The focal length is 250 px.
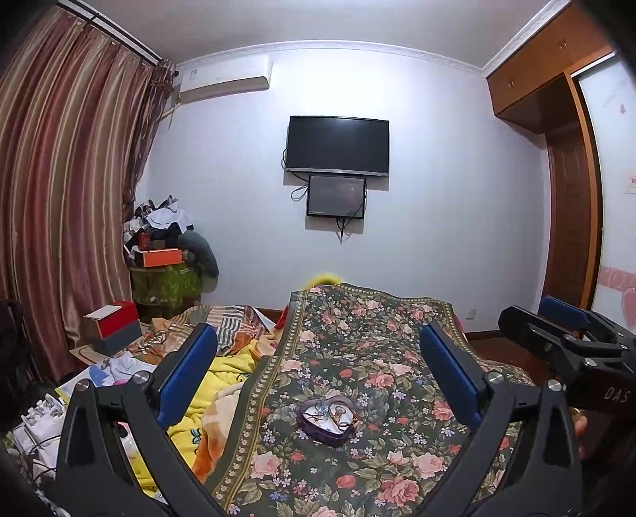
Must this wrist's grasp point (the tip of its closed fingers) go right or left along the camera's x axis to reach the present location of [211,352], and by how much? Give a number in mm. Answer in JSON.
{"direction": "left", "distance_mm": 53}

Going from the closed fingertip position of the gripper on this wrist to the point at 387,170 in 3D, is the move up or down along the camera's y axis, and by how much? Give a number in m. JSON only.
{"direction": "up", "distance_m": 0.641}

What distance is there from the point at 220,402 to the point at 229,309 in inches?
33.52

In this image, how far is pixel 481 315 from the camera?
1.776 metres

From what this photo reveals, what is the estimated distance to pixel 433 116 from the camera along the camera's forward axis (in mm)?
1577

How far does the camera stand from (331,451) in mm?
293

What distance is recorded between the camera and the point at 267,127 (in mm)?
1679

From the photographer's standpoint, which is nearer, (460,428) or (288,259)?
(460,428)

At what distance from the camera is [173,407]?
0.067 meters

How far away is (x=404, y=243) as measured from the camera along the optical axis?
5.680 ft

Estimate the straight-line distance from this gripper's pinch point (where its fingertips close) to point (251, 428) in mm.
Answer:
378

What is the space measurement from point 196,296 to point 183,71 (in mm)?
2158

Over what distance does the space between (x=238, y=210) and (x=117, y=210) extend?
991 millimetres

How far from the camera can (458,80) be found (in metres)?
1.499

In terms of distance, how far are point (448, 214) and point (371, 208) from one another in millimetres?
616

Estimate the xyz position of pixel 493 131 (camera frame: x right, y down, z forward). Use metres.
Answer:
(1.543, -1.104, 1.539)

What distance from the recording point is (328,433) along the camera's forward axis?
31.3cm

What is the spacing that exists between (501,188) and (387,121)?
1.140m

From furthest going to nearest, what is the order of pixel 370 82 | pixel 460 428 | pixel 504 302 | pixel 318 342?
pixel 504 302
pixel 370 82
pixel 318 342
pixel 460 428

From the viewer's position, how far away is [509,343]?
1.666 metres

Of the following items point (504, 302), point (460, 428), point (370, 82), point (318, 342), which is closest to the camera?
point (460, 428)

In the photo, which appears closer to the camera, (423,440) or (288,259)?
(423,440)

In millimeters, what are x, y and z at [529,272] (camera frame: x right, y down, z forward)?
(1988, 154, 1670)

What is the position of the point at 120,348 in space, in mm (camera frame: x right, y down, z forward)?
(-891, 415, 763)

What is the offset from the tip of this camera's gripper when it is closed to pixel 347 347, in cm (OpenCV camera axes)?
(9.3, 26.7, 63.9)

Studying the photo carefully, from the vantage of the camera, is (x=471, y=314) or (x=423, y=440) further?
(x=471, y=314)

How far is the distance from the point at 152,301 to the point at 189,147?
1.287 metres
